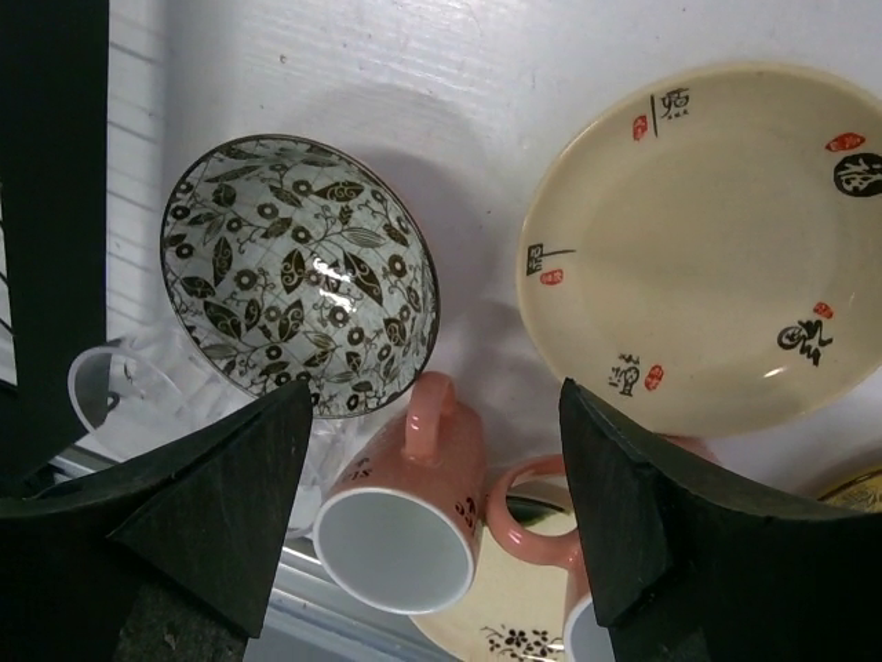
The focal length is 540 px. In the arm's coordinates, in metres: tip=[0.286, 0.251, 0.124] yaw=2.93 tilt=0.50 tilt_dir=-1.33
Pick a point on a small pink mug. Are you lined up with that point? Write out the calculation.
Small pink mug: at (396, 538)
Going straight down, the gripper lands at: (499, 269)
Gap right in the image ≈ -0.030 m
Gap up in the image ≈ -0.103 m
Image right, in the arm's axes = (cos(yaw), sin(yaw)) = (cos(2.93), sin(2.93)) = (-0.978, 0.210)
Image up, in the arm's axes = (-sin(yaw), cos(yaw)) = (-0.210, -0.978)
Move = gap right × image right + gap up × image up = -0.030 × (-0.978, 0.210) + (-0.103) × (-0.210, -0.978) = (0.051, 0.094) m
Goal = tip + move = (0.286, 0.251) + (0.051, 0.094) = (0.337, 0.345) m
Distance to move = √(0.051² + 0.094²) = 0.107 m
Lined up (within 0.02 m)? 0.107 ≥ 0.02, so no
